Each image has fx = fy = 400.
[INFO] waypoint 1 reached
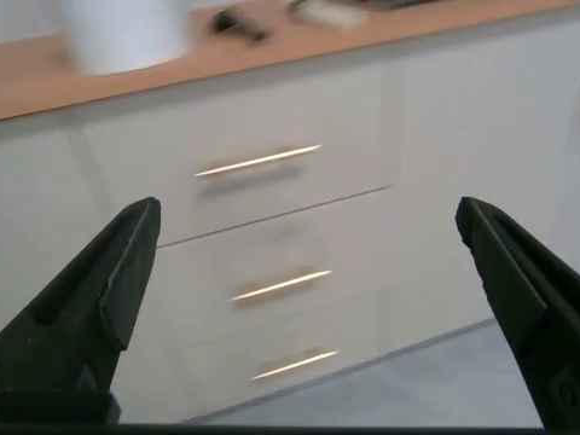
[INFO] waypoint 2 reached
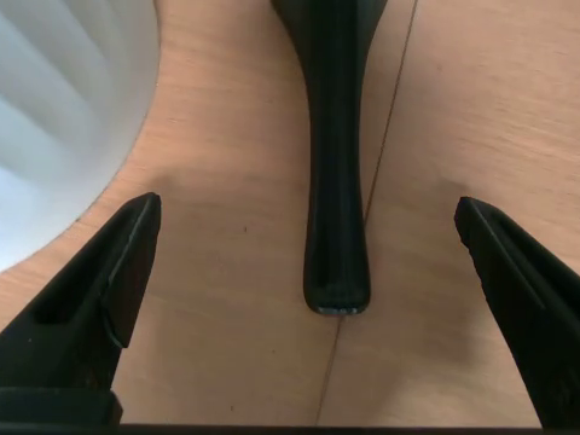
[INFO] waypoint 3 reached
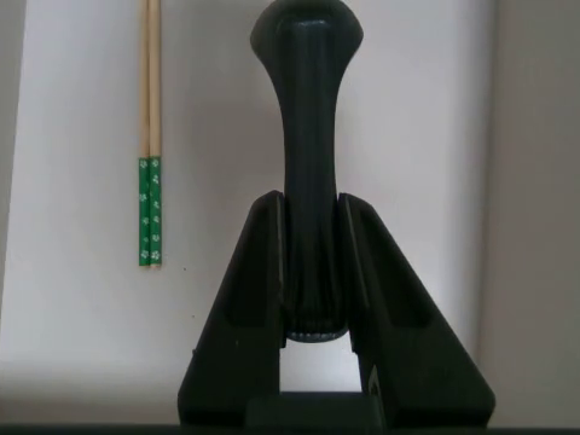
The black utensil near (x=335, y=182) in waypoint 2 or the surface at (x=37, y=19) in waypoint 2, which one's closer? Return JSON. {"result": "surface at (x=37, y=19) in waypoint 2"}
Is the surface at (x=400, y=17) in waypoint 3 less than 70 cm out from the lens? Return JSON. {"result": true}
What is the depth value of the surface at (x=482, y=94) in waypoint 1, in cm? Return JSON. {"result_cm": 64.0}
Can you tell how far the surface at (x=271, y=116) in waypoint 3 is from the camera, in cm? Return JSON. {"result_cm": 27.5}
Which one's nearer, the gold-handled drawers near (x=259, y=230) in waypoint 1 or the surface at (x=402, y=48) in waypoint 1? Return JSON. {"result": "surface at (x=402, y=48) in waypoint 1"}
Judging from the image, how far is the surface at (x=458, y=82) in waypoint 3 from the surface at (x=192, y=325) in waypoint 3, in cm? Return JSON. {"result_cm": 25.3}
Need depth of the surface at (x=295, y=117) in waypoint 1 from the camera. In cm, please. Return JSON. {"result_cm": 55.2}
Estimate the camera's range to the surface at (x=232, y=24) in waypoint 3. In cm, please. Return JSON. {"result_cm": 27.6}
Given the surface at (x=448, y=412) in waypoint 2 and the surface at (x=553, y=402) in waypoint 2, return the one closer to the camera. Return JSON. {"result": "surface at (x=553, y=402) in waypoint 2"}
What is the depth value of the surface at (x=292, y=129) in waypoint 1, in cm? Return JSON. {"result_cm": 56.0}
